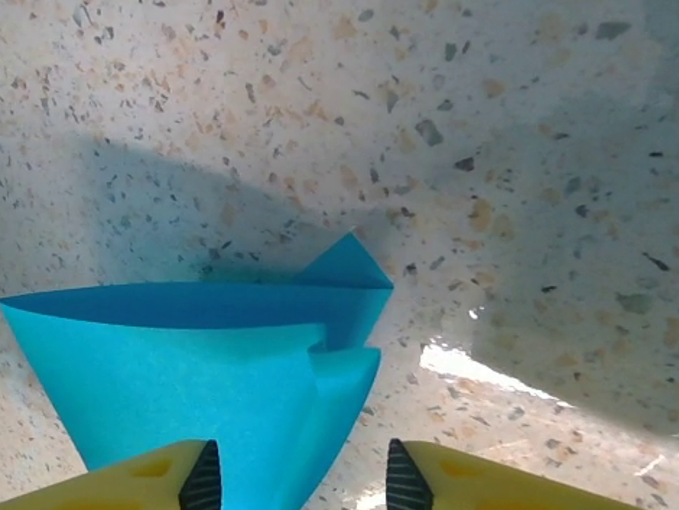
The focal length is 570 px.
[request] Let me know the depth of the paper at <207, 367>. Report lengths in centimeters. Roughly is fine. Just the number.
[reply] 11
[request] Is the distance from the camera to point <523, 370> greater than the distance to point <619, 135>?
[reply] Yep
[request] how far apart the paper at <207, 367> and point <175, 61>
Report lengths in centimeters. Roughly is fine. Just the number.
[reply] 6
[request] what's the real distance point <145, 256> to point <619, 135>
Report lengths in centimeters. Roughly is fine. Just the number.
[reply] 11
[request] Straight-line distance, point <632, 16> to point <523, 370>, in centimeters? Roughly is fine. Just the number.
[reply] 6
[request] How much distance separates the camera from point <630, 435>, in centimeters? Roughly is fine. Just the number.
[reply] 10
